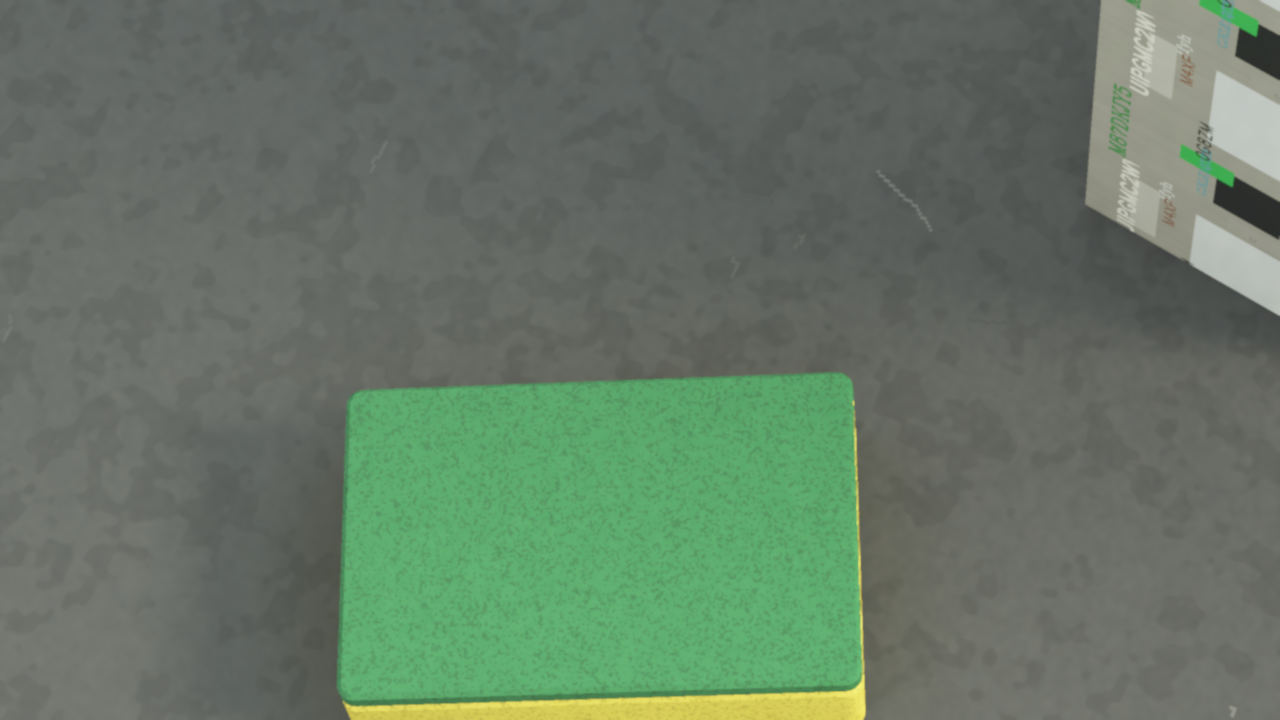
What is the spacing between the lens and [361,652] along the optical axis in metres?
0.736

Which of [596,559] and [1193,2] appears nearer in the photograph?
[1193,2]

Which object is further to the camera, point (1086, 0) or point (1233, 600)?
point (1086, 0)

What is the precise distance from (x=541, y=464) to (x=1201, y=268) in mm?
159

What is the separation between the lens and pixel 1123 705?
749 mm

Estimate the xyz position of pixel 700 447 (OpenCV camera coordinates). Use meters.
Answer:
(0.013, 0.019, 0.750)

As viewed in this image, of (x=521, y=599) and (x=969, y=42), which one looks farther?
(x=969, y=42)

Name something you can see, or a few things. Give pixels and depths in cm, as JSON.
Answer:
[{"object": "sponge", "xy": [603, 551], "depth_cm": 74.1}]

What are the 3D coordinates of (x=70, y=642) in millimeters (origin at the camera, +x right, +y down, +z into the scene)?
(-126, 63, 774)

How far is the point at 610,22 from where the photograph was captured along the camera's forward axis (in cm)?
83.1

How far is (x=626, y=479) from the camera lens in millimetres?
748

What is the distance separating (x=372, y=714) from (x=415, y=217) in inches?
5.13

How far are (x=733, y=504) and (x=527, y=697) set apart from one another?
0.060 metres

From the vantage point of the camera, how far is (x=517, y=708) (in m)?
0.737

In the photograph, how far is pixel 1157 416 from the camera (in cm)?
77.7

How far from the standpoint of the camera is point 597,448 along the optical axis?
751mm

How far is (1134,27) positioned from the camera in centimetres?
71.9

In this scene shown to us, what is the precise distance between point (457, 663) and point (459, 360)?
90mm
